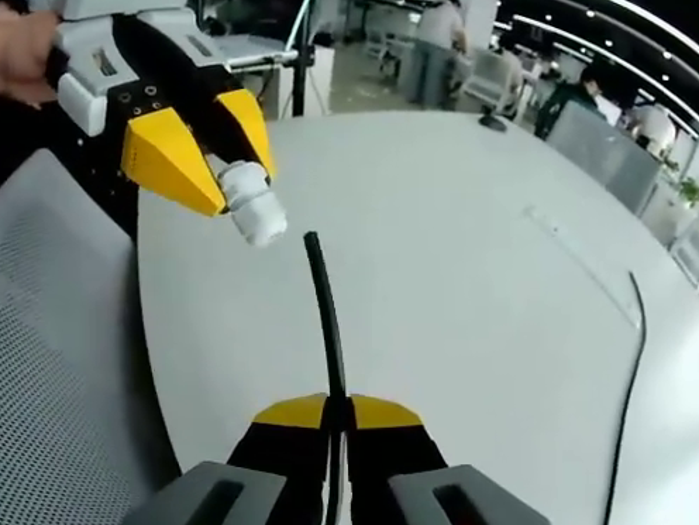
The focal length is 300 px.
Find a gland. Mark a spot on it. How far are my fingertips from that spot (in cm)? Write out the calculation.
Where the fingertips would meet: at (336, 387), depth ≈ 12.5 cm
Gland: at (255, 206), depth ≈ 10.8 cm
Ahead = object depth − fingertip depth = 10.8 − 12.5 = -1.7 cm
Right of the fingertips ≈ -3.0 cm
Down from the fingertips ≈ -7.8 cm
Straight-line distance = √(ahead² + right² + down²) = √((-1.7)² + (-3.0)² + (-7.8)²) = 8.5 cm
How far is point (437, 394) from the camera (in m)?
0.217
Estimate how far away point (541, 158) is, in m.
0.685
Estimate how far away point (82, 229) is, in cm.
24.0
